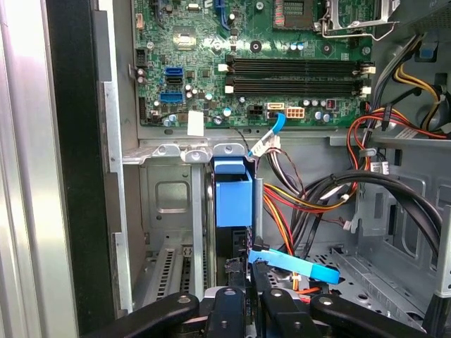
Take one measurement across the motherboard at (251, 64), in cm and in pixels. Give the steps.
Real size ≈ 24.4 cm
Endpoints: (135, 64), (371, 64)
Size in the image = 371 - 135 = 236 px
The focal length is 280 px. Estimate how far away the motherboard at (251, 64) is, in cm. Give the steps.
Depth = focal length * real size / size in the image = 280 * 24.4 / 236 = 28.9 cm
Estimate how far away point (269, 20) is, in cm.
29.1
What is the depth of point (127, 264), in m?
0.154
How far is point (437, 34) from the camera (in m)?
0.296
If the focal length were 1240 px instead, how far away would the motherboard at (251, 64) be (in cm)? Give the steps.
Depth = focal length * real size / size in the image = 1240 * 24.4 / 236 = 128.2 cm
